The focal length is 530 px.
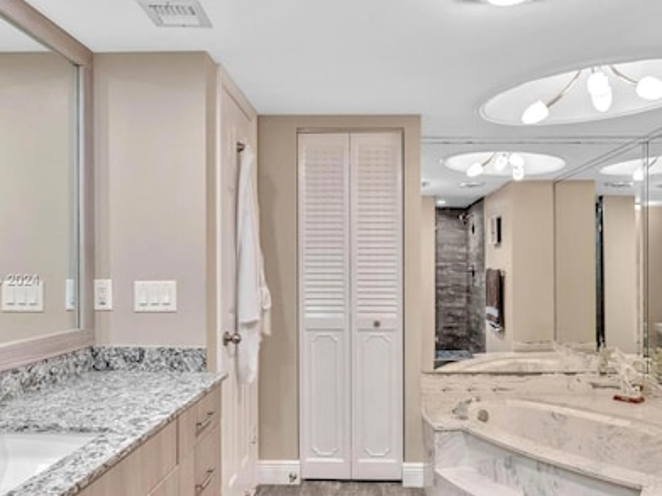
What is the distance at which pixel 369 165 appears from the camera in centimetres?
329

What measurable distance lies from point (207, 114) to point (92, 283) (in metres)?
0.90

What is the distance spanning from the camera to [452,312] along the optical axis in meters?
3.85

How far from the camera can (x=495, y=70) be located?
247cm

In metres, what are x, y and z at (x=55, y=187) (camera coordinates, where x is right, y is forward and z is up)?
(-1.12, 2.26, 0.24)

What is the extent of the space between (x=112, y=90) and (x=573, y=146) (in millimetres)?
2763

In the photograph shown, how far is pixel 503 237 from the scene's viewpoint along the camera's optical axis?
3.89 meters

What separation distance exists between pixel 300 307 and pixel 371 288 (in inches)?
17.9

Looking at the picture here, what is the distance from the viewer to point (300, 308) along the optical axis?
3.29 m

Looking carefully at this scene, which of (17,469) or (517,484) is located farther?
(517,484)

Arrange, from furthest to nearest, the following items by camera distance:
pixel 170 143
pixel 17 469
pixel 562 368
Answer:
pixel 562 368, pixel 170 143, pixel 17 469

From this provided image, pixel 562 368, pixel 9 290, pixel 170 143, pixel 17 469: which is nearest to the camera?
pixel 17 469

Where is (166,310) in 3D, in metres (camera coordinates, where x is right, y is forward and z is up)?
(-0.71, 2.35, -0.28)

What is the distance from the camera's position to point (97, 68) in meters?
2.45

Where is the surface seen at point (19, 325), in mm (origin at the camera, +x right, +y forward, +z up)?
(-1143, 2019, -293)

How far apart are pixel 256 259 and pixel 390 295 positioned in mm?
911

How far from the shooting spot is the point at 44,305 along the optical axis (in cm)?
215

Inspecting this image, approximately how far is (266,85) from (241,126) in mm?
284

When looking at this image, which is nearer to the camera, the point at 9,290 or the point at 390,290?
the point at 9,290

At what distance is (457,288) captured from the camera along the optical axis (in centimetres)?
384

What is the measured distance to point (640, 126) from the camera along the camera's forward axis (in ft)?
10.3

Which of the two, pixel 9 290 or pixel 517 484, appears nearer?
pixel 9 290

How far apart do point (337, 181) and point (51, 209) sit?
1.61 meters
